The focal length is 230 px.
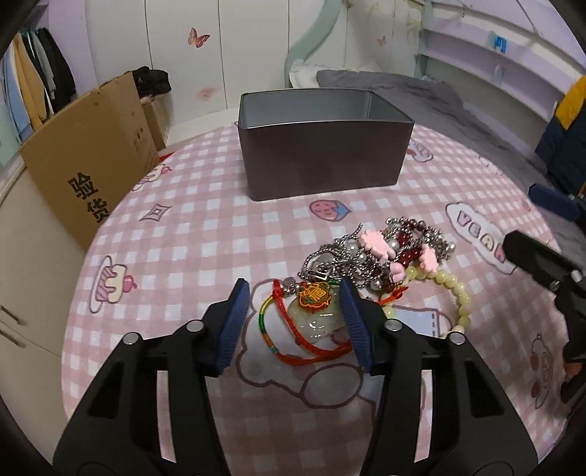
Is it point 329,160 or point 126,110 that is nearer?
point 329,160

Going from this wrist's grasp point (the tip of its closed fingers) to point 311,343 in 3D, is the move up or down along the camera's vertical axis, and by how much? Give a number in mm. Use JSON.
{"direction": "down", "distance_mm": 30}

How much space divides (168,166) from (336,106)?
203 mm

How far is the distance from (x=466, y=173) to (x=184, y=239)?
0.321 m

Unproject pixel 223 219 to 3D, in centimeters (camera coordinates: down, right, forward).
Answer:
(-0.5, -5.6, 17.4)

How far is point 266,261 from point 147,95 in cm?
104.6

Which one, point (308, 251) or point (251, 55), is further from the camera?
point (251, 55)

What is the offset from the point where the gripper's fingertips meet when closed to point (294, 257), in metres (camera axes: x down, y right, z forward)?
(-0.014, 0.000, 0.020)

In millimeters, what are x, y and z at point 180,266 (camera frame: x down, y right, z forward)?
(29, -81, 144)

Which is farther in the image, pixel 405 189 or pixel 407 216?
pixel 405 189

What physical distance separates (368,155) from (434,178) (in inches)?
4.03

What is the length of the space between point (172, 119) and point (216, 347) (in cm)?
138.8

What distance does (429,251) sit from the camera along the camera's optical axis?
0.443 ft

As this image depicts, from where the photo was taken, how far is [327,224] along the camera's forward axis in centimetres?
16.9

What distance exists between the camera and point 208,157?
9.29 inches

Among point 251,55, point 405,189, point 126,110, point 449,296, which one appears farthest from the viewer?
point 251,55

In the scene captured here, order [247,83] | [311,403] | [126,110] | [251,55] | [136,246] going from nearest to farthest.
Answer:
[311,403]
[136,246]
[126,110]
[251,55]
[247,83]

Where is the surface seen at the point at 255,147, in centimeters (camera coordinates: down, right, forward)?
(-5.4, -2.7, 14.9)

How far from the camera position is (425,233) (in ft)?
0.480

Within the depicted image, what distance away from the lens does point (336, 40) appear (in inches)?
41.36

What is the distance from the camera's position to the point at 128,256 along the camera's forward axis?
0.486 feet

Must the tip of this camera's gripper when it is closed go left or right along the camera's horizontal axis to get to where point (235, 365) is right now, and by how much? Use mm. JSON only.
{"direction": "left", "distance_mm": 32}

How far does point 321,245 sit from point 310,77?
4.121ft

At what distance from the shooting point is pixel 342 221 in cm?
17.0

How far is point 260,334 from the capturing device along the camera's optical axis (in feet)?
0.380

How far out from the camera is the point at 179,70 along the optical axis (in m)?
0.895

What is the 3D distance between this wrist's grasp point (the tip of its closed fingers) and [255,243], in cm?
4.5
